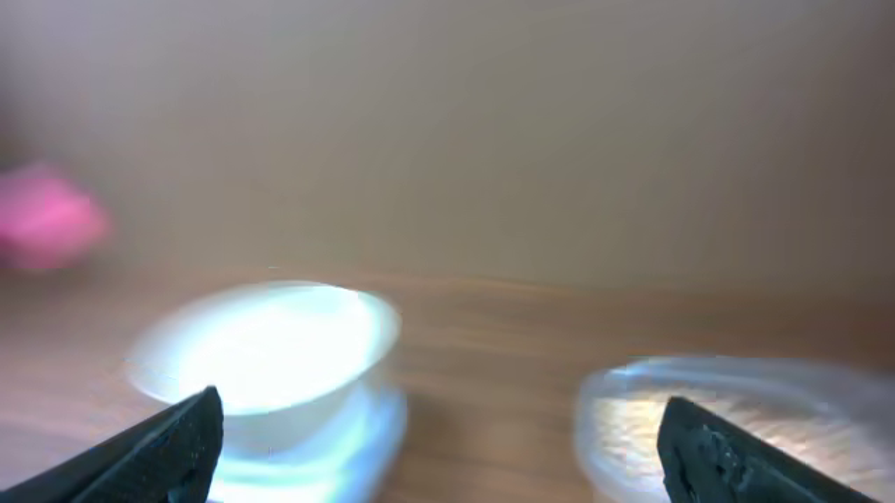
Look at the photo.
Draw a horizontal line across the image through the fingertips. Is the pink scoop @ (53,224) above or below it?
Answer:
The pink scoop @ (53,224) appears above the fingertips in the image.
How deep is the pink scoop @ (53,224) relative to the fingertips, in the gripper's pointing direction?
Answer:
22.4 cm along the approach axis.
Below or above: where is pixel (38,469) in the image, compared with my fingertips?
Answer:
Pixel (38,469) appears below the fingertips in the image.
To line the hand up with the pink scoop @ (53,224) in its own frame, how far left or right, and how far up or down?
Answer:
Go 27.8 cm left and 4.4 cm down.
